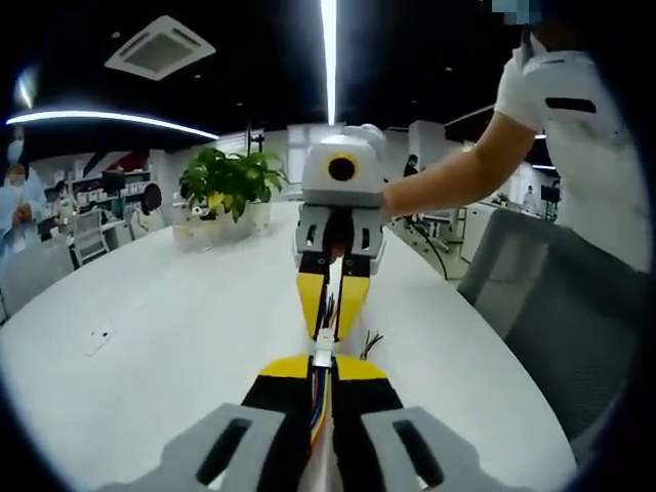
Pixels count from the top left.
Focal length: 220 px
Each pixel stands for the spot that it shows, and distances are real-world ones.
The segment joining pixel 197,410 and pixel 442,365 has a length of 255 mm.
In this image, pixel 385,366 is behind pixel 197,410 by roughly 69 mm.
The actual distance between pixel 385,366 and pixel 433,191 is close to 252 mm.
